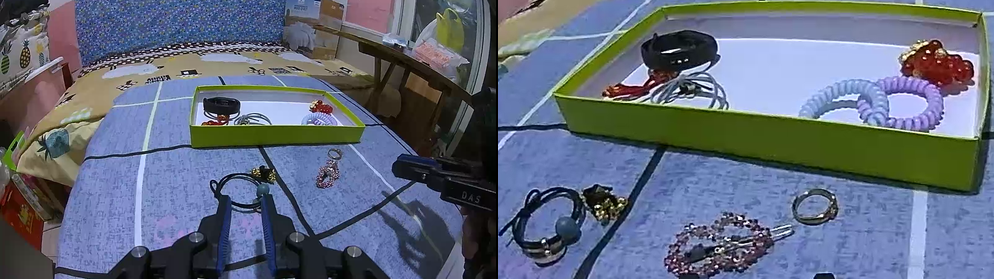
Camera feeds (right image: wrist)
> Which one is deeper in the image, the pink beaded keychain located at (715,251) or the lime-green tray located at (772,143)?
That would be the lime-green tray.
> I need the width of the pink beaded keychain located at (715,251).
0.029 meters wide.
